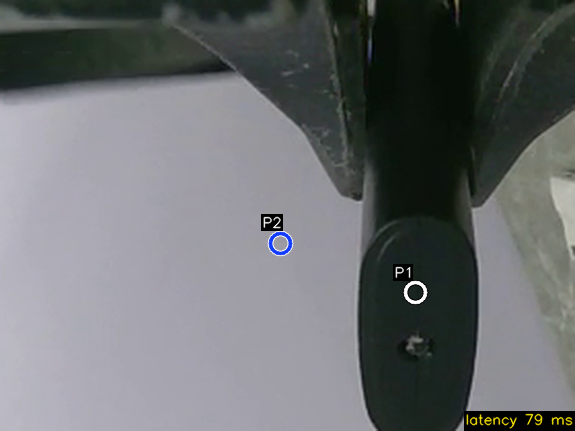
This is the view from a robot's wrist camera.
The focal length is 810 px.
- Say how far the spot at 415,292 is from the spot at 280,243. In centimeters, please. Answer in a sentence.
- They're about 76.4 cm apart.
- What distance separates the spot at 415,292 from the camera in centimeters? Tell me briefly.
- 9.3 cm.
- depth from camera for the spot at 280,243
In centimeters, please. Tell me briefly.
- About 85.6 cm.
